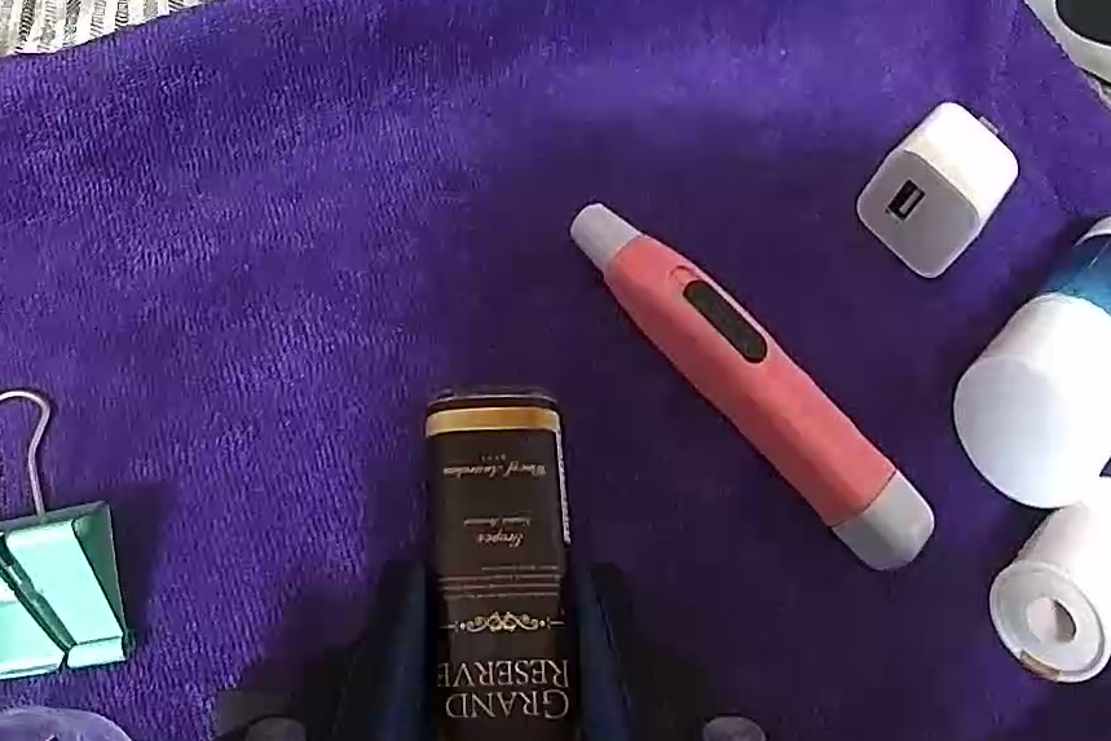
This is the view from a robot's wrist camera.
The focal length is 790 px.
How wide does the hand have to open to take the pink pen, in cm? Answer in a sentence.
That'd be about 1.5 cm.
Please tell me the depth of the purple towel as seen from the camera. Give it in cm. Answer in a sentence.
That's 15.3 cm.
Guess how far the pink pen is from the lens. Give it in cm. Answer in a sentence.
It's about 13.8 cm away.
